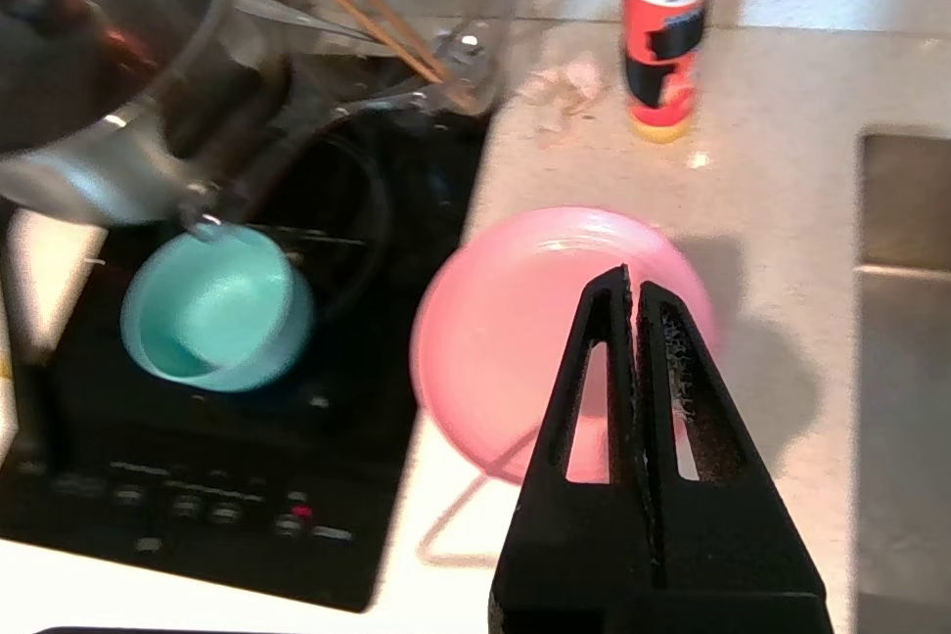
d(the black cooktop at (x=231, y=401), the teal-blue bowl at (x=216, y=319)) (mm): 62
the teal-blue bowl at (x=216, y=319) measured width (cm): 12.2
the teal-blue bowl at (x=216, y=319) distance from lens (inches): 18.4
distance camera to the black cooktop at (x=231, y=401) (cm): 45.8
